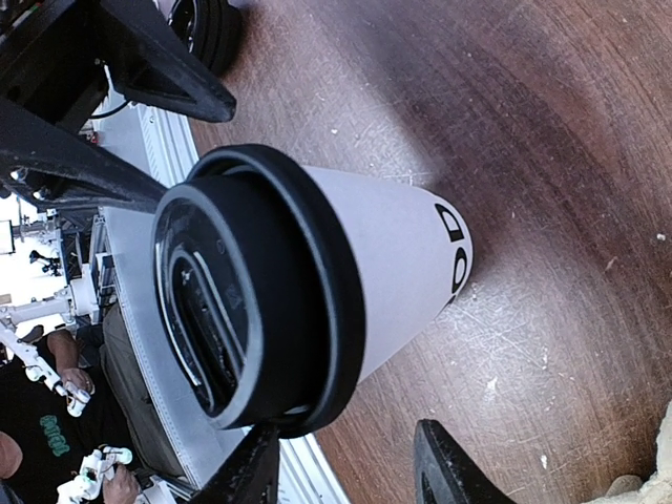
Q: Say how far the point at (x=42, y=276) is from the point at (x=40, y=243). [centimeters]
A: roughly 27.2 centimeters
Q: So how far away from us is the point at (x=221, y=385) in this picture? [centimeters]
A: roughly 8.8 centimeters
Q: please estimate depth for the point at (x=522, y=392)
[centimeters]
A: roughly 15.1 centimeters
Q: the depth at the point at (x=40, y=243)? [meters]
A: roughly 2.169 meters
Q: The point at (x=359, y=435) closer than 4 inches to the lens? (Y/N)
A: N
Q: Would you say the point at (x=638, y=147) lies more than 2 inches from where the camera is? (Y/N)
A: Y
